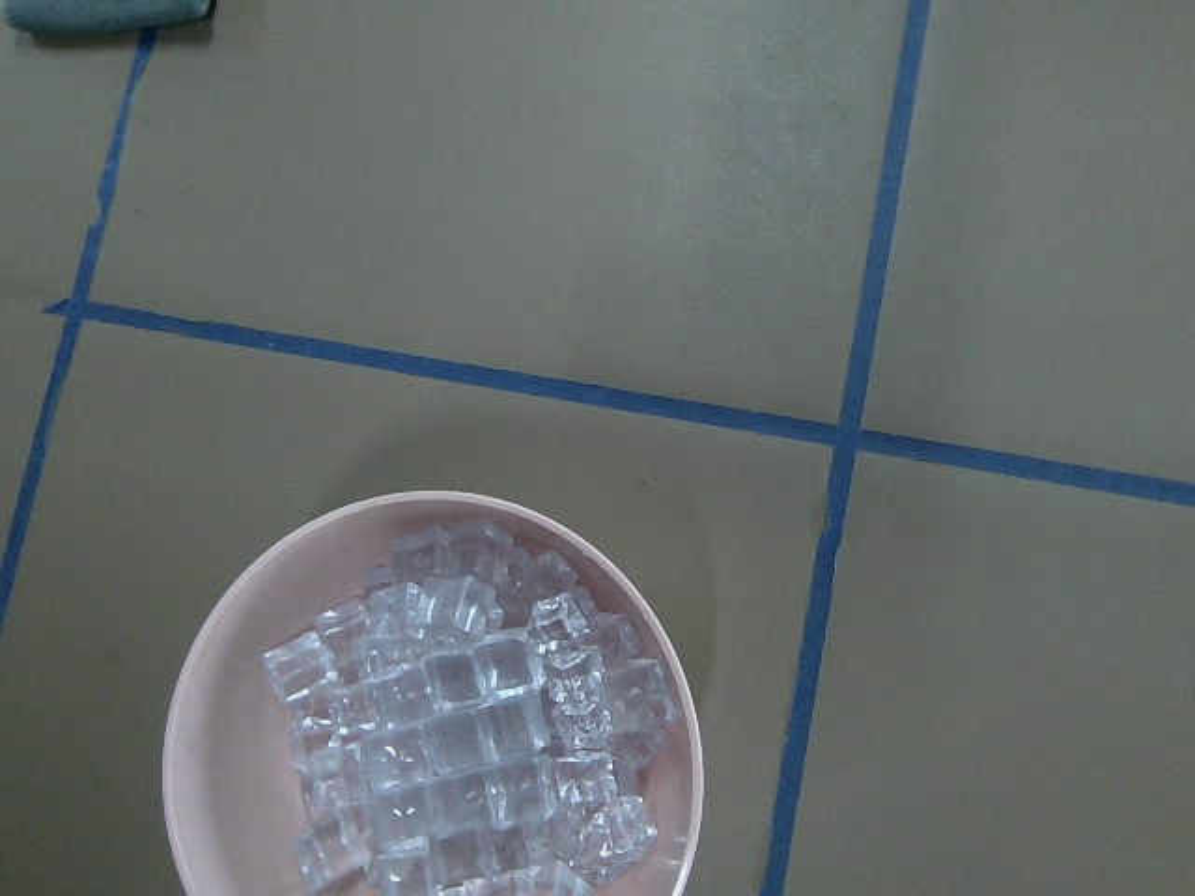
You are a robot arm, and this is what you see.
How wide does the ice at 301,663 measure, in centimeters?
2.6 centimetres
What's the distance from my viewpoint to the ice at 301,663, in centimeters?
36.8 centimetres
Now find how far the ice at 301,663 is from the pink bowl at 230,788. In centimeters, please.
5.5 centimetres
